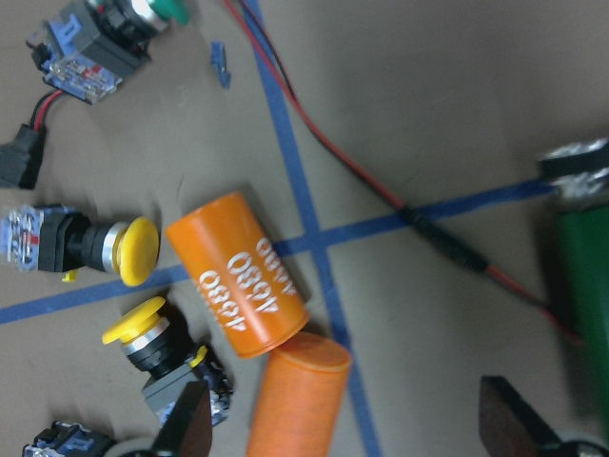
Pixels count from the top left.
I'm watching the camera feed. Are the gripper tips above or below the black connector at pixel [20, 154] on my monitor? below
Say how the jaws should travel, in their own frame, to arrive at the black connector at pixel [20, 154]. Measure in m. 0.177 meters to the left; 0.090 meters up; 0.100 meters forward
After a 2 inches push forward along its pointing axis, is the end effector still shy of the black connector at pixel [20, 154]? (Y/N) Y
